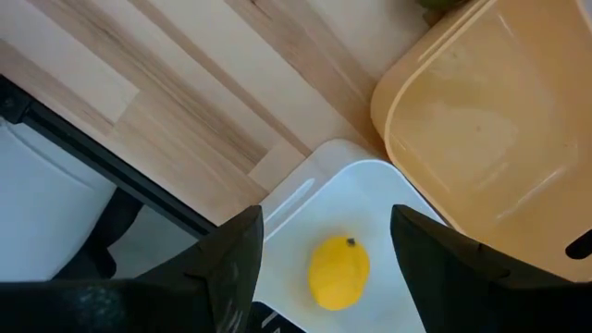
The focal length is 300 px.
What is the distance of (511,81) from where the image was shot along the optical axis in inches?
9.20

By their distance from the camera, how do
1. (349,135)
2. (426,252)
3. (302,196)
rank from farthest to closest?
(349,135)
(302,196)
(426,252)

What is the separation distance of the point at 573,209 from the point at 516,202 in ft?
0.128

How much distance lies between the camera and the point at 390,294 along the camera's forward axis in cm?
30.1

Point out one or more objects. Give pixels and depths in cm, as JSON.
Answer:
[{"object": "yellow lemon", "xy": [338, 271], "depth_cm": 24.3}, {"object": "white basket", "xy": [371, 185], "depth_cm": 25.6}]

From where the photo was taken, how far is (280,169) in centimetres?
25.1

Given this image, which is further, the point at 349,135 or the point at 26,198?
the point at 26,198

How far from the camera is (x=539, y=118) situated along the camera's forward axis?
0.246 metres

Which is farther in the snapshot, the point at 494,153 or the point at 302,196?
the point at 494,153

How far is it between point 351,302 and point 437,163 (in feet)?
0.448

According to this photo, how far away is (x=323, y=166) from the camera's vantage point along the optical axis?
198mm

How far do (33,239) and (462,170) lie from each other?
1.804 feet

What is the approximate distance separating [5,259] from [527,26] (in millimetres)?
626

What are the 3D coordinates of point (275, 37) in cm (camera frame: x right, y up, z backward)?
(-1.8, 9.3, -21.3)

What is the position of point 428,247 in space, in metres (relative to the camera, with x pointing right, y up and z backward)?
(0.034, -0.021, -0.080)

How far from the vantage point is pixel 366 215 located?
268 mm

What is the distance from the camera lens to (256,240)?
3.63 inches

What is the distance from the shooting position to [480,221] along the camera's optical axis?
274mm
